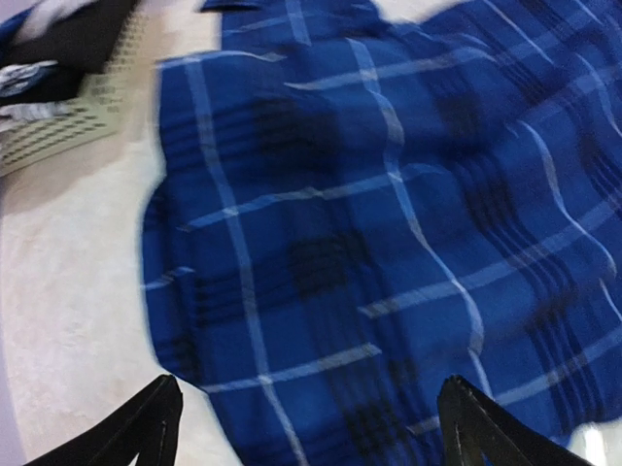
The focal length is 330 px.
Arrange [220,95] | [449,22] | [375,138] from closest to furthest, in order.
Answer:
[220,95] < [375,138] < [449,22]

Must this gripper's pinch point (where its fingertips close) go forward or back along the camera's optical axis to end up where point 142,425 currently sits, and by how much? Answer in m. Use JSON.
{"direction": "back", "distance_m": 0.025}

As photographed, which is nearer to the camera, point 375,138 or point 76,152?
point 375,138

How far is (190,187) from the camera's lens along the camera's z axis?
232 mm

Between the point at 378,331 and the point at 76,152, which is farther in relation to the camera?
the point at 76,152

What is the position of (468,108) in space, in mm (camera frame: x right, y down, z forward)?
(138, -103, 250)

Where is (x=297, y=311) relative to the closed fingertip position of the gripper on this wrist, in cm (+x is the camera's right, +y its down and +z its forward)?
(-0.7, 0.2, 11.9)

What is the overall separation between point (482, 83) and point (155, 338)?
1.139 ft

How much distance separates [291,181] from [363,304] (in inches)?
3.97

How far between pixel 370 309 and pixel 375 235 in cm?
5.2

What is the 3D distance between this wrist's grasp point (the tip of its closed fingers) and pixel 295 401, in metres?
0.121

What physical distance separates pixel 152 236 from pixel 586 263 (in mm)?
343

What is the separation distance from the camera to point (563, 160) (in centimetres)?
22.9

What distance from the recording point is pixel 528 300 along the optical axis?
0.195 m

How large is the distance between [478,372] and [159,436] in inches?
7.60

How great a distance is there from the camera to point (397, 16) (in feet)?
1.021

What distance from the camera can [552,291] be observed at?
0.629ft

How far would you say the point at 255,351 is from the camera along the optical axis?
0.681 ft

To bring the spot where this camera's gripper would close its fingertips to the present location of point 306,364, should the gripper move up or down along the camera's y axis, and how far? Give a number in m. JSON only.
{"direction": "down", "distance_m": 0.036}

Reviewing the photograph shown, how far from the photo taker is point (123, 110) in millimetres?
308

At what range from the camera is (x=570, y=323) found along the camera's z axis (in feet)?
0.588

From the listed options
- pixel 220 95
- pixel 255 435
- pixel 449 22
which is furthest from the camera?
pixel 449 22

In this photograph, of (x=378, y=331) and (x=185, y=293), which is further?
(x=185, y=293)

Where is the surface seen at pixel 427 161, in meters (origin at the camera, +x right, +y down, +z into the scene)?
(0.093, -0.052, 0.245)

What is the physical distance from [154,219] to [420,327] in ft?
0.710

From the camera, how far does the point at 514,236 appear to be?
0.217 metres

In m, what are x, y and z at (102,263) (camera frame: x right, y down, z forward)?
(-0.187, 0.032, 0.260)
